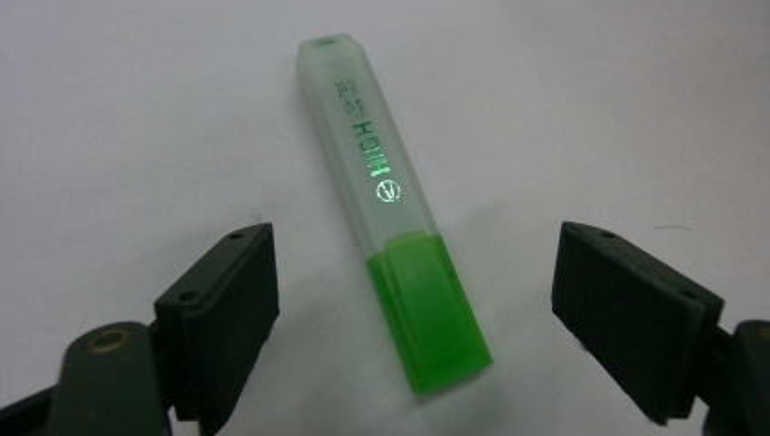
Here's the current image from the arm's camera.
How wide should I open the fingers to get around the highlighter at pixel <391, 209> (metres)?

About 0.024 metres.

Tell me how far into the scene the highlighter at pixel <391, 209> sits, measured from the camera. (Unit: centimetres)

About 12.0 centimetres.

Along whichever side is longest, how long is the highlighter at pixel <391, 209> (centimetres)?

About 11.9 centimetres.

